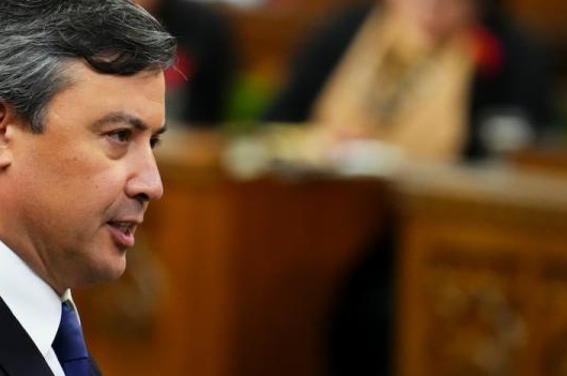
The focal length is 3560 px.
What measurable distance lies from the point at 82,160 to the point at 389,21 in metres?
6.56

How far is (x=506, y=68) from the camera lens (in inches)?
381

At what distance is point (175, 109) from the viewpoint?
9706mm

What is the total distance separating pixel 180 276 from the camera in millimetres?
8210

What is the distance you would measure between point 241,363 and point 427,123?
1346 millimetres

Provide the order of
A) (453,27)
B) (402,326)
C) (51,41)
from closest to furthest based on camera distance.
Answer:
(51,41) → (402,326) → (453,27)

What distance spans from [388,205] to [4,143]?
18.1ft

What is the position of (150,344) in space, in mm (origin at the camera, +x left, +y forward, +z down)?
(311, 8319, 365)

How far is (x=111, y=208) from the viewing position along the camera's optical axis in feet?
10.8

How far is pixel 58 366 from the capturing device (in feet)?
10.9

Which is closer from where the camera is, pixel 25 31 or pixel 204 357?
pixel 25 31

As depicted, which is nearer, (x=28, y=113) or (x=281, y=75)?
(x=28, y=113)

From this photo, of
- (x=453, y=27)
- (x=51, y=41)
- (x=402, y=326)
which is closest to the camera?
(x=51, y=41)

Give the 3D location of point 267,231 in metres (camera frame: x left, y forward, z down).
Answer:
(0.04, 8.35, 0.10)

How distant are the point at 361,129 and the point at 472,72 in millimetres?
377

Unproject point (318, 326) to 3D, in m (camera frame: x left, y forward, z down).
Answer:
(-0.08, 8.62, 0.33)

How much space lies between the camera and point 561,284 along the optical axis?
763 centimetres

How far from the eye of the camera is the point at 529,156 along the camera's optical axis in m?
8.45

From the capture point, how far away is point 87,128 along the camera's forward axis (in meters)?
3.22

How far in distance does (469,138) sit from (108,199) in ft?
20.6

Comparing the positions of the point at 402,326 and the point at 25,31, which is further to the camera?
the point at 402,326

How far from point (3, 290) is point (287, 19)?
26.2 feet

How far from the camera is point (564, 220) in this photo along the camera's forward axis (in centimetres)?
760
